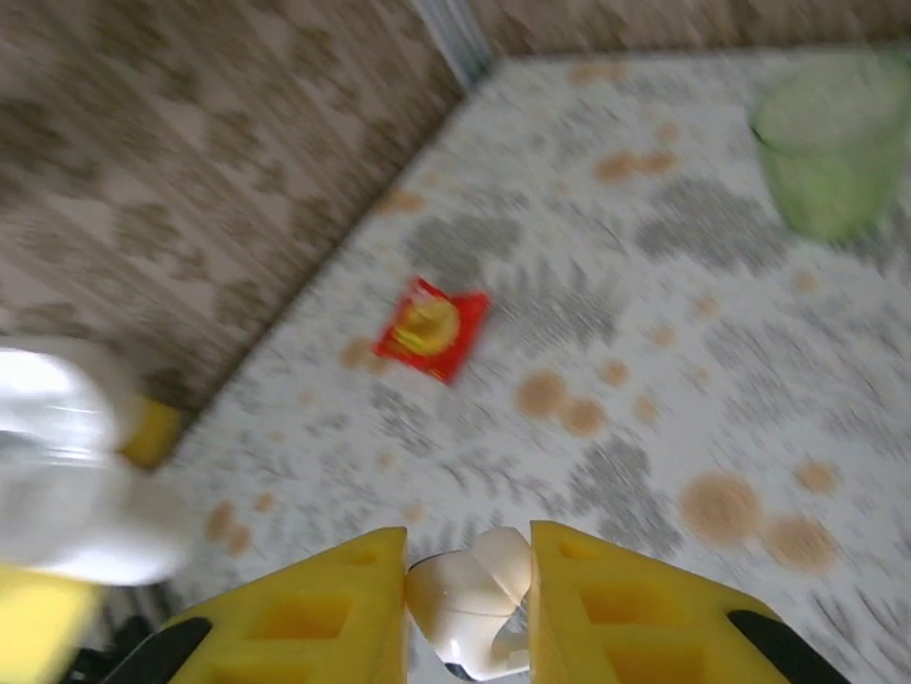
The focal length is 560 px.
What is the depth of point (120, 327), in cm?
62.1
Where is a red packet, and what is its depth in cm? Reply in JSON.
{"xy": [434, 327], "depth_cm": 49.4}
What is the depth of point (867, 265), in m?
0.351
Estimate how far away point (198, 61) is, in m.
0.587
